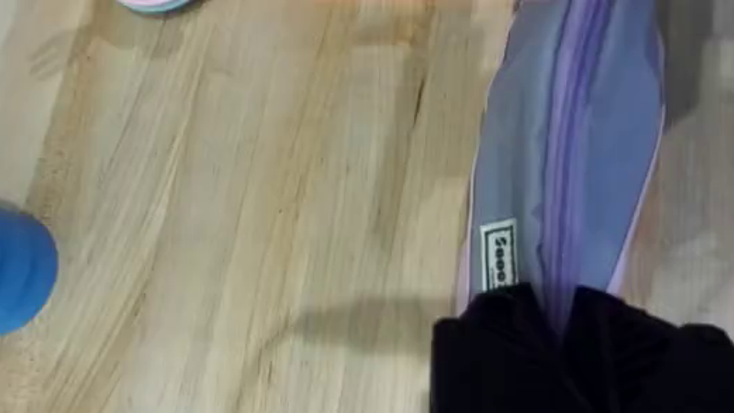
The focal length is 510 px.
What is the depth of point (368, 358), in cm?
27.4
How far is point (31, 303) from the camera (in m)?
0.29
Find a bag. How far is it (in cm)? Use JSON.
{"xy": [574, 112], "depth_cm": 16.9}
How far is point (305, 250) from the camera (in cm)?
28.9
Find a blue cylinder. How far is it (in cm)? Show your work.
Location: (17, 258)
Opposite edges: (16, 212), (16, 329)
Span in pixels = 329 - 212 = 117 px
Real span ≈ 6.6 cm
Depth = focal length · real span / span in pixels = 510 · 6.6 / 117 = 28.8 cm
